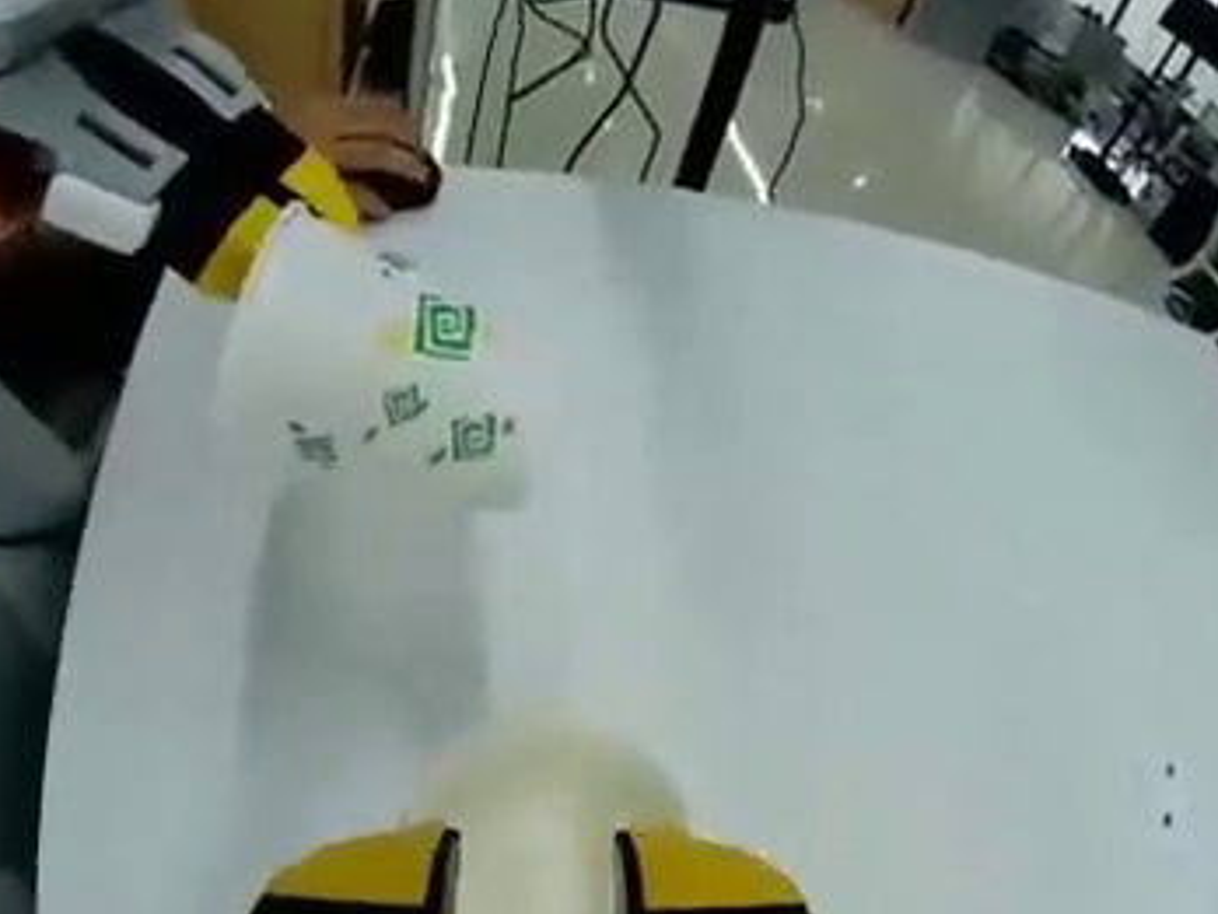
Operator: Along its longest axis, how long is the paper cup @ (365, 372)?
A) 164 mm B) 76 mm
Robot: B
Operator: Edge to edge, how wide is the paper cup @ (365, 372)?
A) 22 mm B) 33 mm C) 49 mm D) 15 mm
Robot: C
